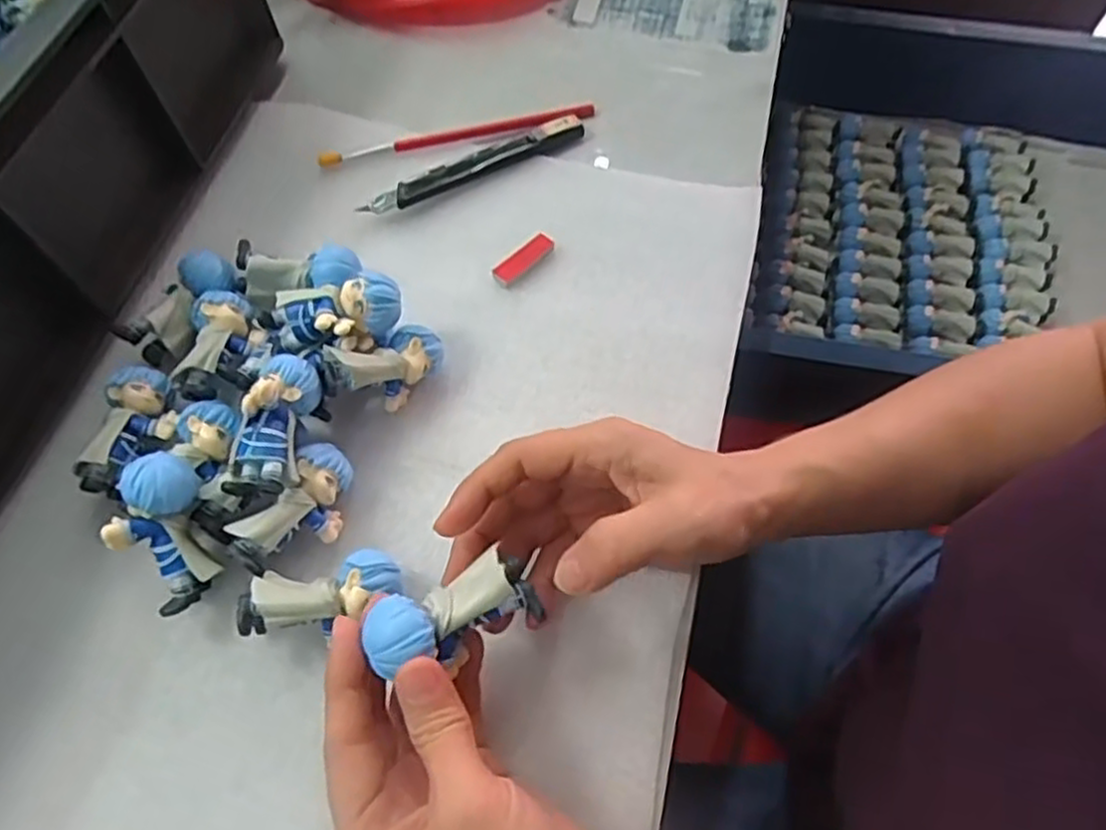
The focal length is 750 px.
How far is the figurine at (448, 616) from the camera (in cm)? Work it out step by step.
Opposite edges: (364, 656), (528, 582)
Real span ≈ 6.5 cm
Apparent span = √((528 − 364)² + (656 − 582)²) = 180 px
Distance = focal length × real span ÷ apparent span = 750 × 6.5 ÷ 180 = 27.1 cm
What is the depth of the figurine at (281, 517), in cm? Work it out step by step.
Opposite edges: (349, 461), (246, 568)
Real span ≈ 6.5 cm
Apparent span = √((349 − 246)² + (568 − 461)²) = 149 px
Distance = focal length × real span ÷ apparent span = 750 × 6.5 ÷ 149 = 32.7 cm
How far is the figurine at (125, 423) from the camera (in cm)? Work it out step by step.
Opposite edges: (157, 369), (108, 495)
Real span ≈ 6.2 cm
Apparent span = √((157 − 108)² + (495 − 369)²) = 135 px
Distance = focal length × real span ÷ apparent span = 750 × 6.2 ÷ 135 = 34.4 cm
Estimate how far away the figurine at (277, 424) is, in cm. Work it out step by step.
Opposite edges: (291, 353), (245, 495)
Real span ≈ 6.2 cm
Apparent span = √((291 − 245)² + (495 − 353)²) = 149 px
Distance = focal length × real span ÷ apparent span = 750 × 6.2 ÷ 149 = 31.2 cm
